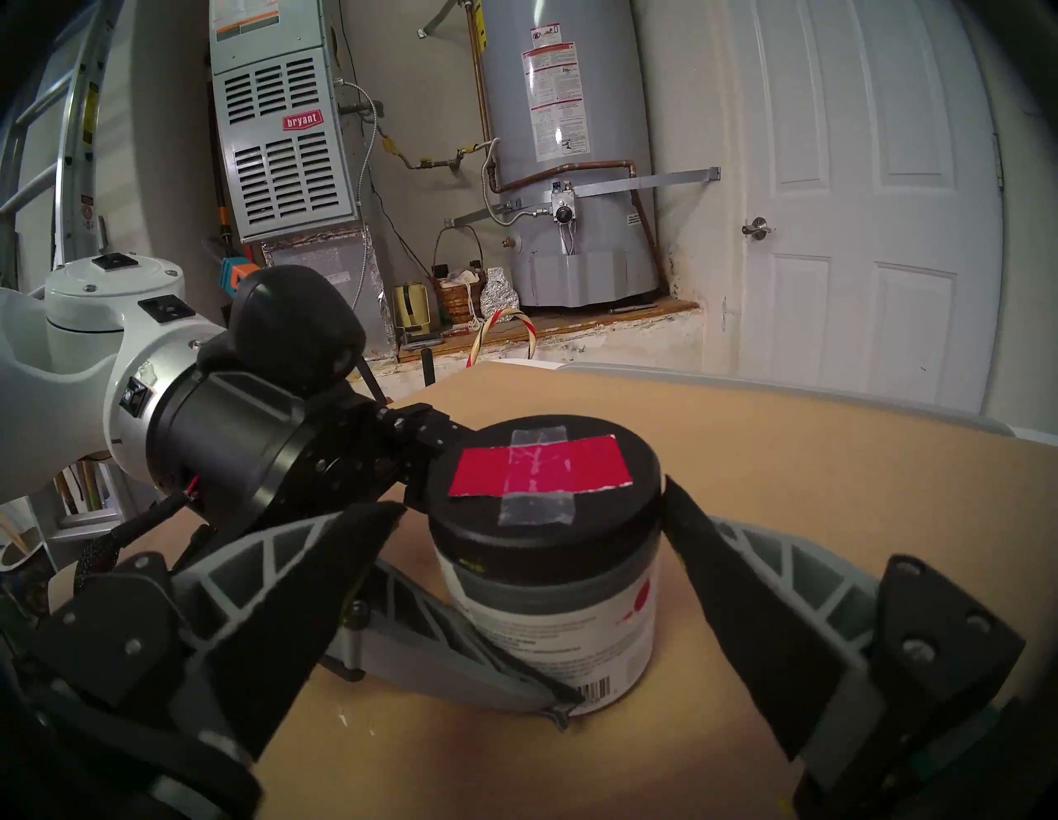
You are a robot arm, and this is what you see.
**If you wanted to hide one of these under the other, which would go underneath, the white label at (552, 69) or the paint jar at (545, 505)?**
the paint jar

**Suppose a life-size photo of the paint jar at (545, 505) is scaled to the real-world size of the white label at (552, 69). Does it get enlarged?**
yes

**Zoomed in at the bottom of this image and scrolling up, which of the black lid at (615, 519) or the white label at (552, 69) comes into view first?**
the black lid

